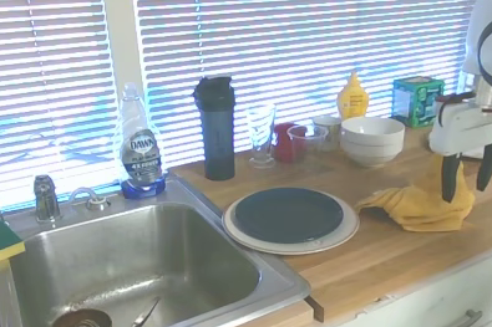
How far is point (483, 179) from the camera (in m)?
0.905
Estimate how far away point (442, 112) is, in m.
0.782
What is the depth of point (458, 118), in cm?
78.4
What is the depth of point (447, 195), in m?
0.875
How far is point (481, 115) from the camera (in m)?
0.809
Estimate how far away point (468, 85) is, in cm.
79.2
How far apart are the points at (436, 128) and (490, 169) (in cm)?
17.2
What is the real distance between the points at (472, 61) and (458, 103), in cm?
6.8
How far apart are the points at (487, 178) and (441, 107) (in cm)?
20.8
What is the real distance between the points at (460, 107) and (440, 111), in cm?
3.7
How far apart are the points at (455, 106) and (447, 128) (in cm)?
4.0
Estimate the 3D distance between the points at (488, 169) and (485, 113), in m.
0.133
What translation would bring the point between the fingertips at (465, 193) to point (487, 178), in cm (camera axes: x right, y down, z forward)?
4.0, -2.7, -0.1
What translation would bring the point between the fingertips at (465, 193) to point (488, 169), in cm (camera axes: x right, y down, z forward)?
3.9, -4.3, -0.8
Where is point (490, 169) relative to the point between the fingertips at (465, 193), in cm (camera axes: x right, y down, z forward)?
4.1, -4.3, -0.8
